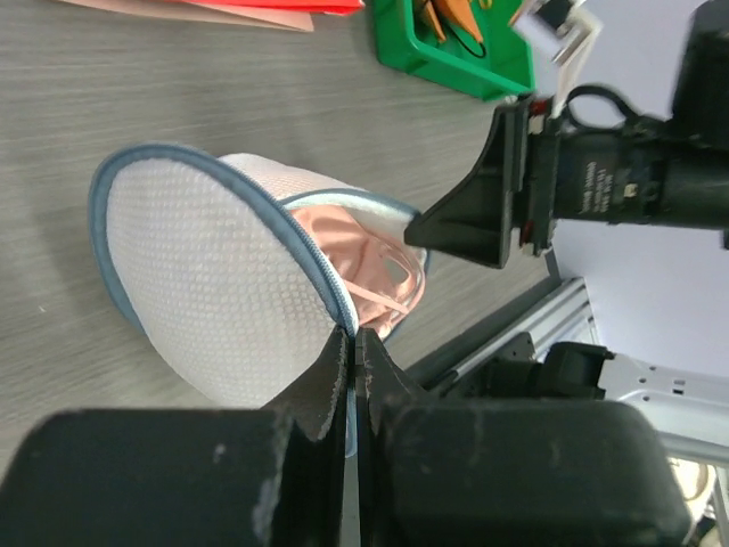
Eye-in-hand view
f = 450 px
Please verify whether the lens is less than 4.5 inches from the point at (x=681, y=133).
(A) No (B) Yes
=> (A)
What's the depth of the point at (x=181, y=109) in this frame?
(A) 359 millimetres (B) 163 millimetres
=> (A)
